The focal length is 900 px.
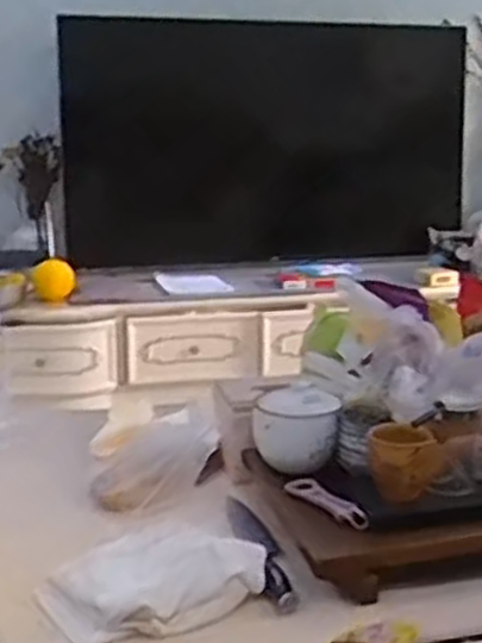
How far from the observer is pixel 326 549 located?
1.038 metres

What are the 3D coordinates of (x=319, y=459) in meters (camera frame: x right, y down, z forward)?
(0.105, 0.182, 1.206)

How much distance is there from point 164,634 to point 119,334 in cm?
204.3

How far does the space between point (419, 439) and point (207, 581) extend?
306 mm

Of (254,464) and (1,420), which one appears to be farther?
(1,420)

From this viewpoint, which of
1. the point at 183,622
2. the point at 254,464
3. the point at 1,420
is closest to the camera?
the point at 183,622

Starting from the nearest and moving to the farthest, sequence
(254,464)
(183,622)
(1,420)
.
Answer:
(183,622) < (254,464) < (1,420)

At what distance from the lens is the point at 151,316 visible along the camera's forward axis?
297.2 centimetres

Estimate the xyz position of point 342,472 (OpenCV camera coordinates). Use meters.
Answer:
(0.136, 0.200, 1.212)

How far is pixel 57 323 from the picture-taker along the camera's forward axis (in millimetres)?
2931

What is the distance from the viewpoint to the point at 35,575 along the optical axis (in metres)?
1.124

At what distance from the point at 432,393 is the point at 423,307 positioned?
0.141 meters

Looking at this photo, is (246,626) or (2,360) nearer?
(246,626)

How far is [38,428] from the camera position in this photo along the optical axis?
1548 millimetres

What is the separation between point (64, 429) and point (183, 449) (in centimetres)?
32.8

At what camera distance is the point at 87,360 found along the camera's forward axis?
2938 mm

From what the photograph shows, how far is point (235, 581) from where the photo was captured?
1.002 metres

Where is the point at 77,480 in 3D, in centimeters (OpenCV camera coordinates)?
(-23.8, 23.2, 135.5)

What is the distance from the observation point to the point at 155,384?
297.3 centimetres

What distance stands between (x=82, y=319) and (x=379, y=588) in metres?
2.057

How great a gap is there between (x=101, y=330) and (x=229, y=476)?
1.648 m

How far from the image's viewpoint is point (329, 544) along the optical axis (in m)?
1.048

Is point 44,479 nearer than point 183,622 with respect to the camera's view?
No
